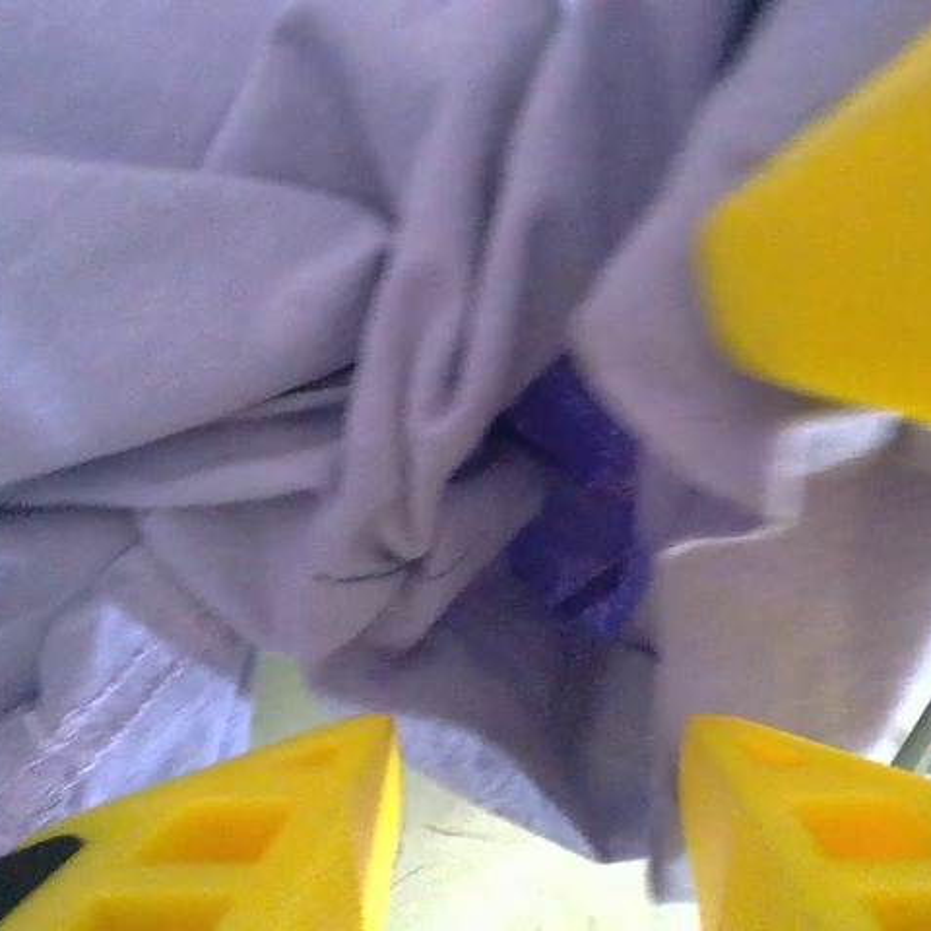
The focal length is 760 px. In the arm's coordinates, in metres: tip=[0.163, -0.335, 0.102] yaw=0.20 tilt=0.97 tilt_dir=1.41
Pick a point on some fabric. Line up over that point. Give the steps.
Fabric: pixel (258, 251)
Going straight down, the gripper lands at: (460, 767)
Error right in the image ≈ -0.041 m
Error up in the image ≈ 0.070 m
Image right, in the arm's axes = (cos(yaw), sin(yaw)) = (cos(0.20), sin(0.20)) = (0.980, 0.199)
Image up, in the arm's axes = (-sin(yaw), cos(yaw)) = (-0.199, 0.980)
Move = error right × image right + error up × image up = -0.041 × (0.980, 0.199) + 0.070 × (-0.199, 0.980) = (-0.054, 0.060) m
New position = tip + move = (0.163, -0.335) + (-0.054, 0.060) = (0.109, -0.275) m
Length of the move = √((-0.054)² + 0.060²) = 0.081 m
Lined up already (within 0.02 m)? 0.081 ≥ 0.02, so no
